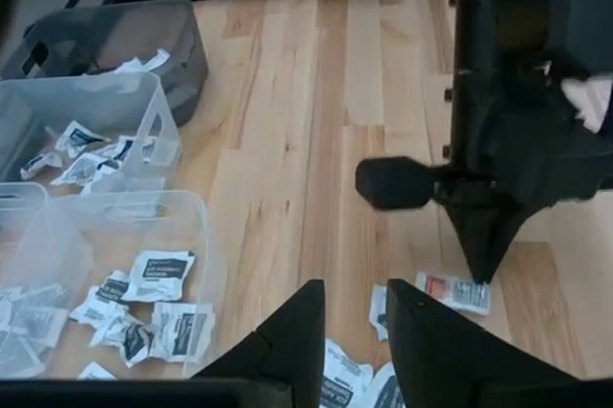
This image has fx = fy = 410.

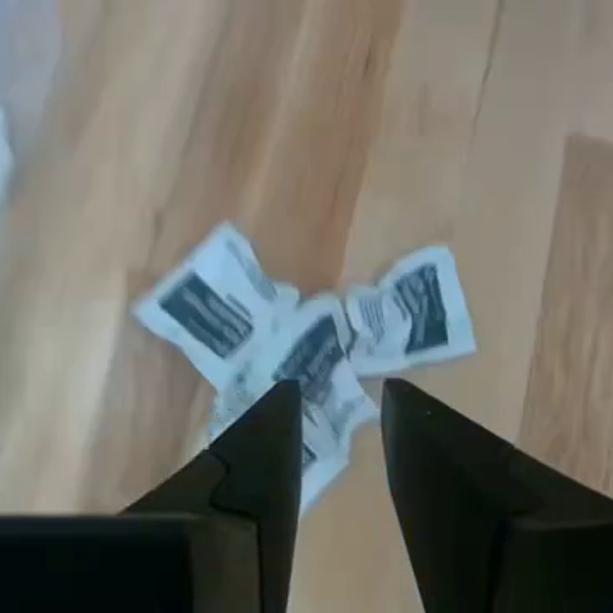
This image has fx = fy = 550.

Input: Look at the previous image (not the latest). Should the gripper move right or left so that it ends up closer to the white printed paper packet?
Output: left
